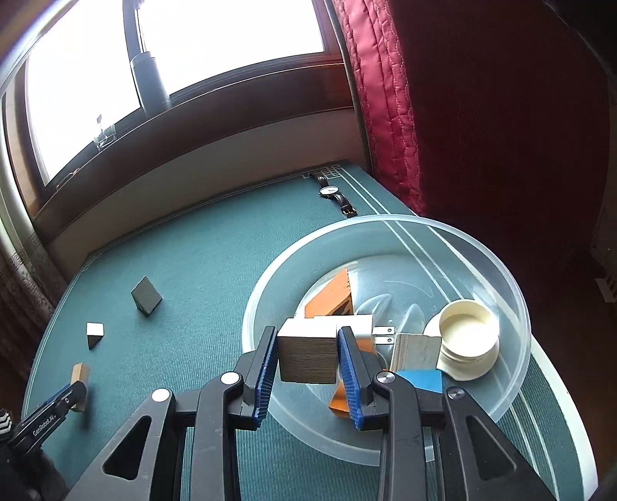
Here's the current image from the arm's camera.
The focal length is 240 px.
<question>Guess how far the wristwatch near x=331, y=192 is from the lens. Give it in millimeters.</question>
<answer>approximately 369mm</answer>
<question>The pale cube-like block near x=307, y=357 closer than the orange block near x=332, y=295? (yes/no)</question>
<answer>yes</answer>
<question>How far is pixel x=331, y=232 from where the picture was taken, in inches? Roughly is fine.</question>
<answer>approximately 10in</answer>
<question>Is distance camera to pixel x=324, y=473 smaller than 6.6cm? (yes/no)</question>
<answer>no</answer>
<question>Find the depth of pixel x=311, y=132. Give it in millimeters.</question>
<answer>approximately 454mm</answer>
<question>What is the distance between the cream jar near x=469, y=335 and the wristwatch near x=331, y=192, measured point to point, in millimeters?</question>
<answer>approximately 298mm</answer>
